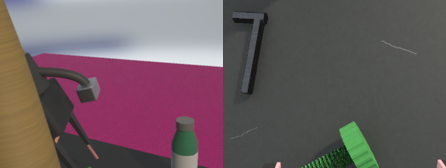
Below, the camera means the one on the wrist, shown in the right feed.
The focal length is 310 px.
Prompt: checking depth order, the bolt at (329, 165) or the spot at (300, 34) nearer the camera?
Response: the bolt at (329, 165)

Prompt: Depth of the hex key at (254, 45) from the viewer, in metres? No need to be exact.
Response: approx. 0.21 metres

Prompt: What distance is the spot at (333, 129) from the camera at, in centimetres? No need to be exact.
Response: approx. 20 centimetres

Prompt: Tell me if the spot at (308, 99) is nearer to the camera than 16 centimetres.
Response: no

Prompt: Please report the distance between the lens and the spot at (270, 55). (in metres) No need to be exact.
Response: approx. 0.21 metres

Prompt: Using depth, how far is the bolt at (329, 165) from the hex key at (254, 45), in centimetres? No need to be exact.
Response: approx. 9 centimetres

